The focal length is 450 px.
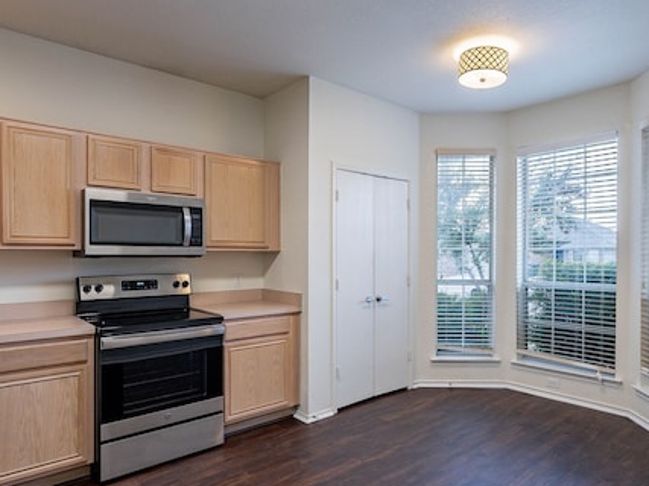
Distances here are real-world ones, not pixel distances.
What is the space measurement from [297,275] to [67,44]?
7.31ft

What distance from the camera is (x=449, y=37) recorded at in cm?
285

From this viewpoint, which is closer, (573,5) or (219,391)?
(573,5)

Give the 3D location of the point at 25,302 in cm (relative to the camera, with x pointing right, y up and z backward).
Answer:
(-190, -39, -310)

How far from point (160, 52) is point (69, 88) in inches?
25.7

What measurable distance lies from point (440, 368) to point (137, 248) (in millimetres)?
2939

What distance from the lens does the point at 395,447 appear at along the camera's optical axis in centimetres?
301

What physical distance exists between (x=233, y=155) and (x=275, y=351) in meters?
1.61

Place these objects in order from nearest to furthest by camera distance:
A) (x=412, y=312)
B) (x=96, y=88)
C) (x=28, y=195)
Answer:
(x=28, y=195) < (x=96, y=88) < (x=412, y=312)

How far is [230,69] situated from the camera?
3558mm

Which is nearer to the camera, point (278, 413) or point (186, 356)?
point (186, 356)

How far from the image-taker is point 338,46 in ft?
10.1

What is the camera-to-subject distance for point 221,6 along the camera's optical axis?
2.67m

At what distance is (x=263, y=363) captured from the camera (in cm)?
349

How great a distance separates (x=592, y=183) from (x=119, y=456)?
13.3ft

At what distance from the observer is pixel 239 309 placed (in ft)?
11.9

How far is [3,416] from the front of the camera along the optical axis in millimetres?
2533

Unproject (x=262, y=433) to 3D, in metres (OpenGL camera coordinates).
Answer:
(-0.45, -1.44, -3.37)

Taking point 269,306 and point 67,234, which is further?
point 269,306

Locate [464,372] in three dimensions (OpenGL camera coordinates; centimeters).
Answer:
(141, -131, -428)

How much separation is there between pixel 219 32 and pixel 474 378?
3.68 metres

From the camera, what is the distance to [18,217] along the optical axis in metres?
2.86

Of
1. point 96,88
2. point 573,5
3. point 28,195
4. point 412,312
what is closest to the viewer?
point 573,5
